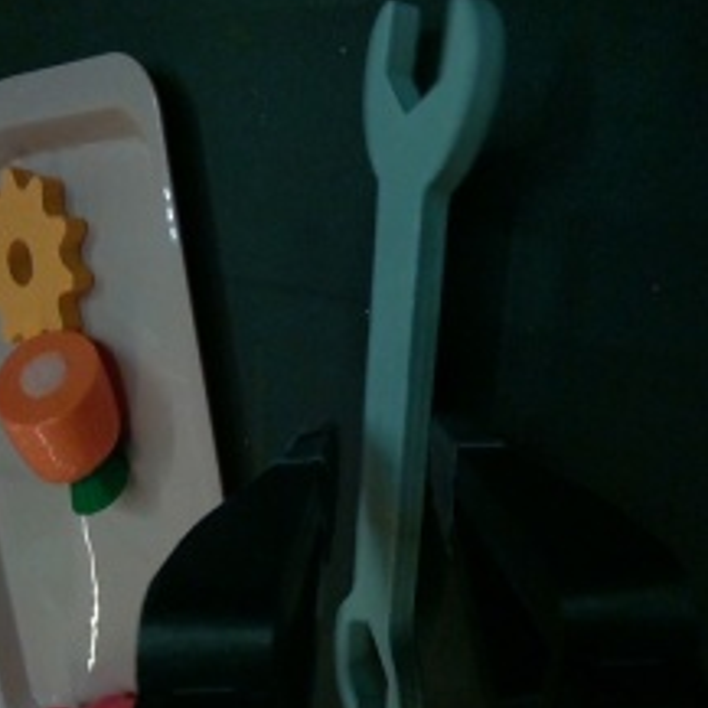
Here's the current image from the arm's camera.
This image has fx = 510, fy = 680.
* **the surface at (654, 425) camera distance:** 12.0 cm
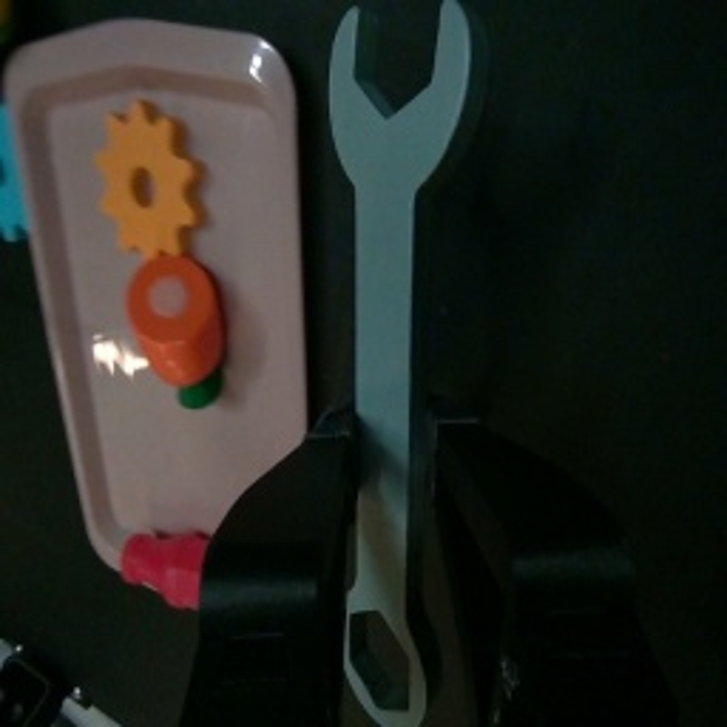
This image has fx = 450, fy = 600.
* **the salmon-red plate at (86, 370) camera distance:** 23.4 cm
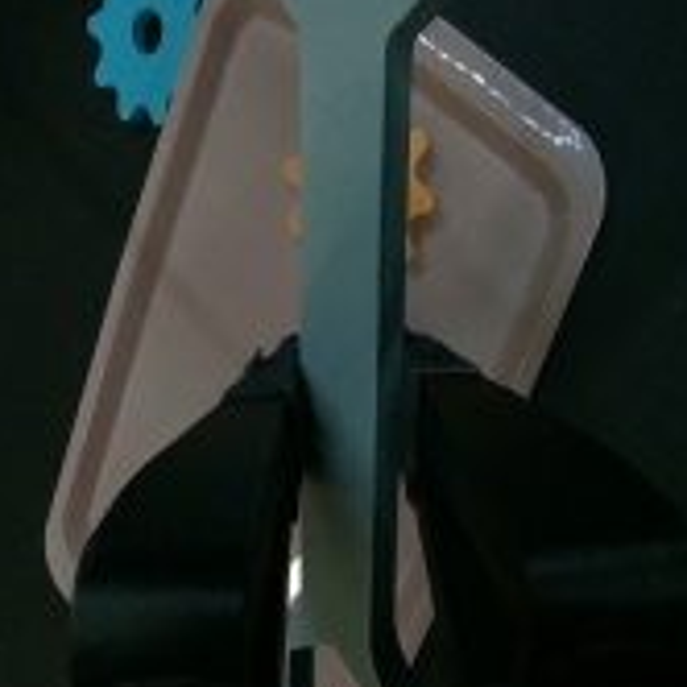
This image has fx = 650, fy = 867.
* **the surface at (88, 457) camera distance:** 25.2 cm
